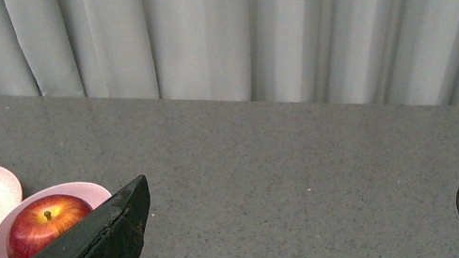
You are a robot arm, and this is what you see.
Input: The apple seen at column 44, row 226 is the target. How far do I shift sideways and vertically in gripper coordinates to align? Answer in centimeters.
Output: left: 22.5 cm, then down: 21.9 cm
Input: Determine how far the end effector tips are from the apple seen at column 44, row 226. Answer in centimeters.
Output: about 36.0 cm
